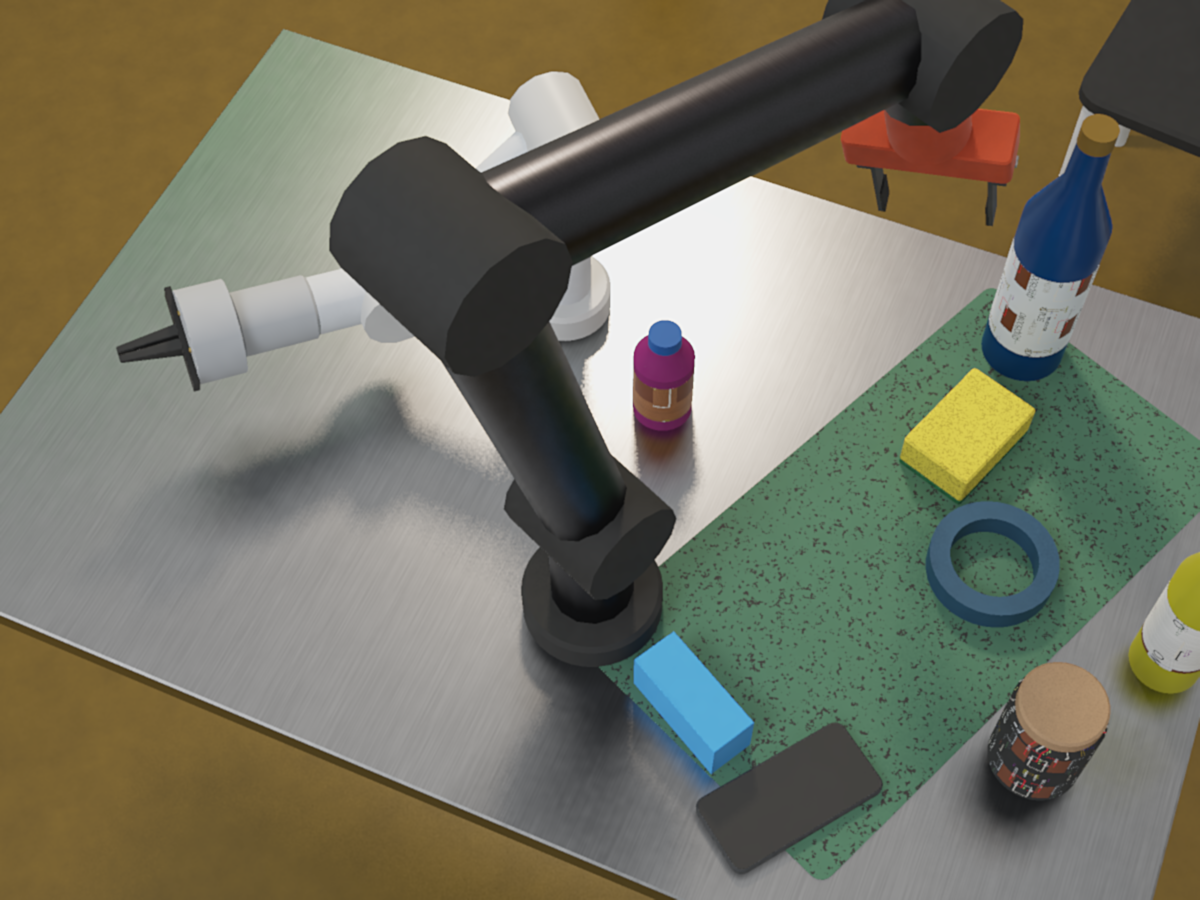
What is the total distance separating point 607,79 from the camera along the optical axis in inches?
117.21

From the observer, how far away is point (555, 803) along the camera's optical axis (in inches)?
52.69

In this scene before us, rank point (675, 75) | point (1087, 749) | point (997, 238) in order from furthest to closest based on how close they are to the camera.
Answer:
point (675, 75), point (997, 238), point (1087, 749)

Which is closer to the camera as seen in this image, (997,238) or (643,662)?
(643,662)

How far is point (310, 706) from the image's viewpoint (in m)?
1.38

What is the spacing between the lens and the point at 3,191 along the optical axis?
9.356 ft

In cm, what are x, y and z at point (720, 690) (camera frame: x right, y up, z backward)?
(9.7, -19.4, -133.6)

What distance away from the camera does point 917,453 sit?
1.47 meters

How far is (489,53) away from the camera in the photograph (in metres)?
3.01

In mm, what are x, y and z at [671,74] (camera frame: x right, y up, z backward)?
(129, 675, -2982)

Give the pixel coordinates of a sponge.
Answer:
(966, 436)

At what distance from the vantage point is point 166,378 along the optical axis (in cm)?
156.0

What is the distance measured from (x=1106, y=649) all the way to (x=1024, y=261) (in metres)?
0.34

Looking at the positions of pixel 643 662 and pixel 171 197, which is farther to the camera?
pixel 171 197

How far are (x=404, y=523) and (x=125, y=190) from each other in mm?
1601

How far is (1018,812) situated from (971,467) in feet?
0.99

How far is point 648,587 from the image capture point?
4.591ft

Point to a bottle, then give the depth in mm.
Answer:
[663,377], 1455 mm

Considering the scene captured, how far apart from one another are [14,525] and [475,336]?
2.477 ft
